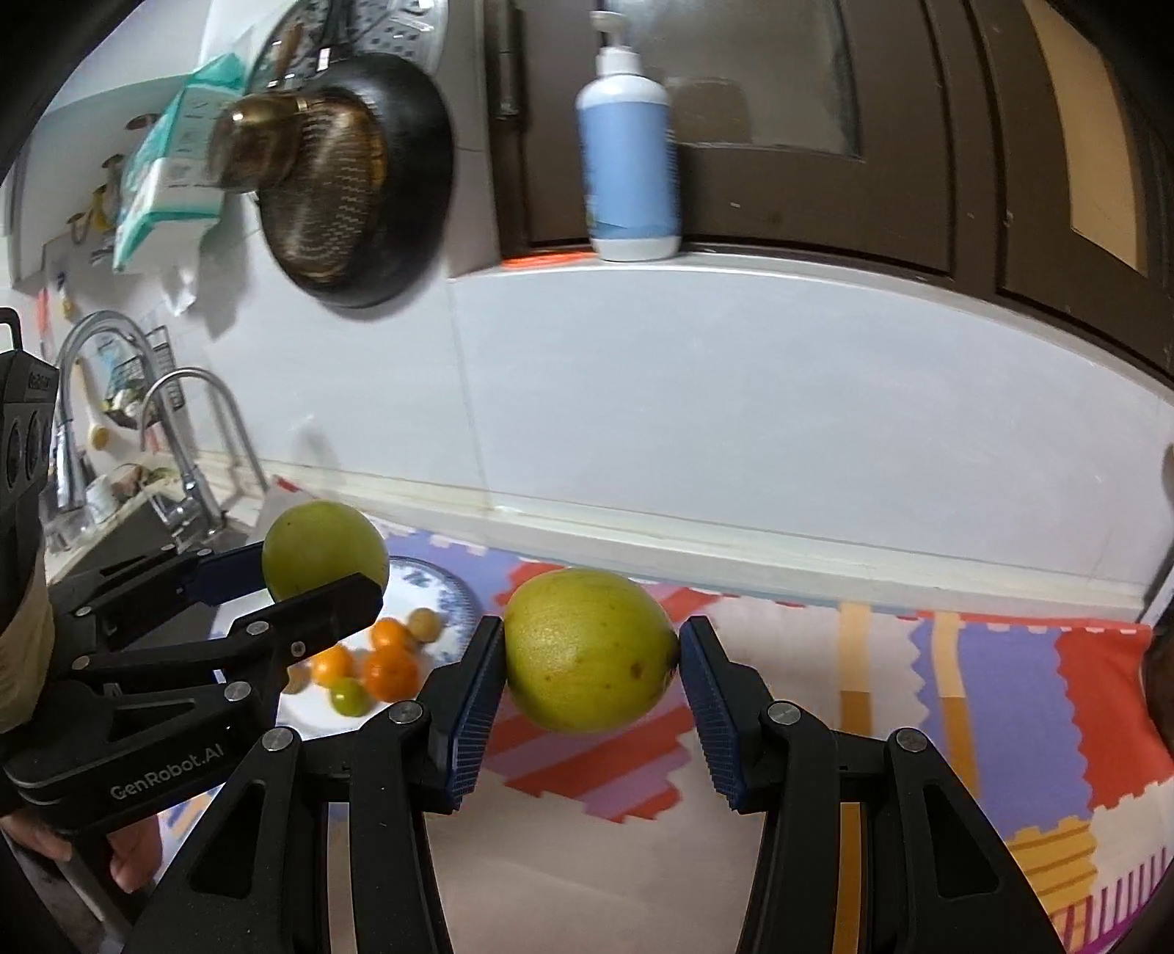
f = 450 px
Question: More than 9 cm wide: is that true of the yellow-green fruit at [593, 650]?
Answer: no

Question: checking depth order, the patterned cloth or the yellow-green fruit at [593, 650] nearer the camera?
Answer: the yellow-green fruit

